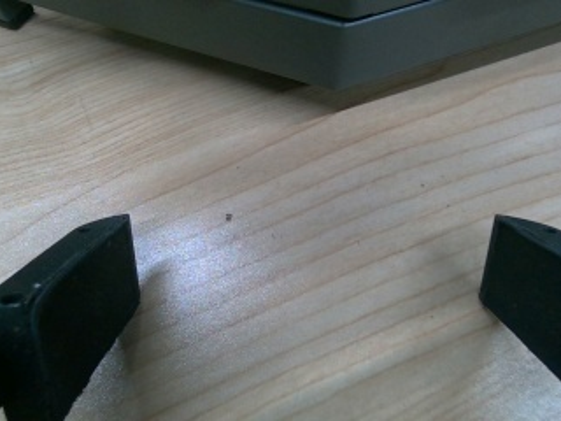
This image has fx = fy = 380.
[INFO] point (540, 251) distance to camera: 79 mm.
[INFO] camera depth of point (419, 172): 157 mm.
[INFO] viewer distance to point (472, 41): 158 mm.
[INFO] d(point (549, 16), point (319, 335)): 169 mm.
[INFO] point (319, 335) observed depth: 123 mm.
